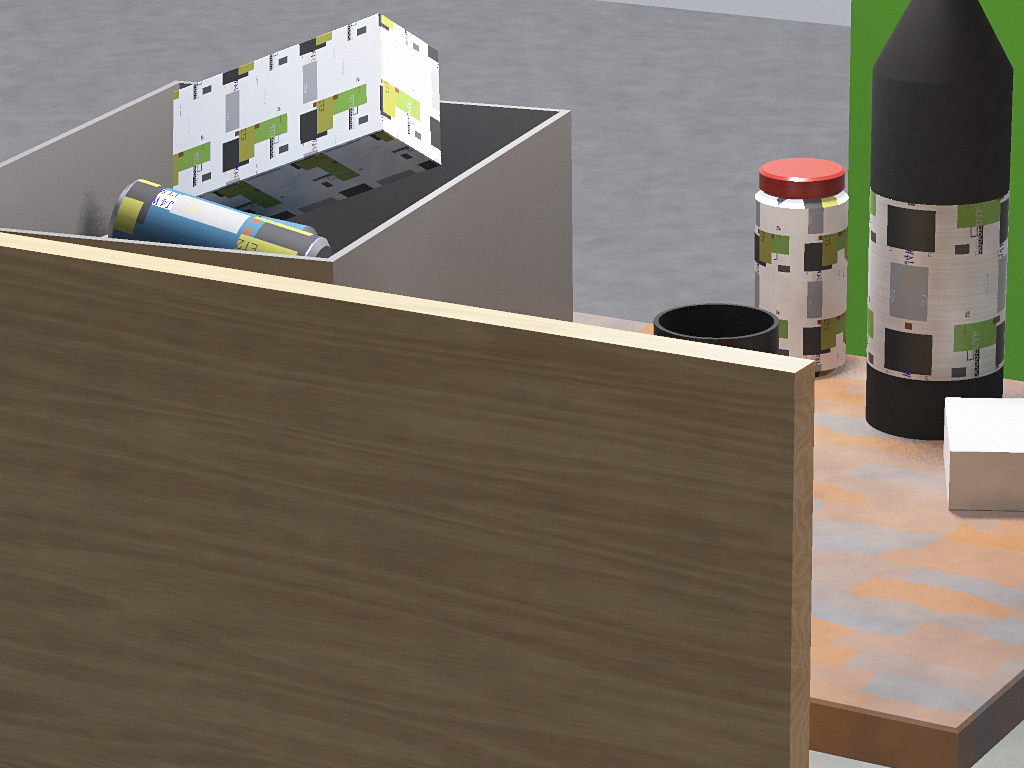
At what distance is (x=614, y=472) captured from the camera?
152.7cm

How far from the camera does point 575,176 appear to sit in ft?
19.21

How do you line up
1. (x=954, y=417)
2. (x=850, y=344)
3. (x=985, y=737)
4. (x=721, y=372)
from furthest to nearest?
(x=850, y=344), (x=954, y=417), (x=985, y=737), (x=721, y=372)

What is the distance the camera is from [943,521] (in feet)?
6.61

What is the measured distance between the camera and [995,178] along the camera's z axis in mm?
2117

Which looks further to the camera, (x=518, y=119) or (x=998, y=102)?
(x=518, y=119)

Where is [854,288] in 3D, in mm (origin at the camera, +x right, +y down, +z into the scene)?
(373, -104, 3680)

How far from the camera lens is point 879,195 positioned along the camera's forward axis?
213.4cm

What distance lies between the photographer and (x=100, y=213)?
2308mm

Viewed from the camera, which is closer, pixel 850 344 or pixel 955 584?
pixel 955 584

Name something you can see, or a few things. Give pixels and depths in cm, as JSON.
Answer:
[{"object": "box", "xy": [311, 122], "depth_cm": 217.2}]

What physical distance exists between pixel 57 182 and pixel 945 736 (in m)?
0.80

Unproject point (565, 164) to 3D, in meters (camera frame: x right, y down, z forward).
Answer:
(0.036, -0.149, 2.304)

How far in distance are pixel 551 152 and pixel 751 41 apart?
467.1cm

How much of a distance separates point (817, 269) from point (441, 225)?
293 mm

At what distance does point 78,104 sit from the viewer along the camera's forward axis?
21.097ft

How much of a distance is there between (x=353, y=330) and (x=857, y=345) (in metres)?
2.16

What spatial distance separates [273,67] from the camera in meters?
2.21
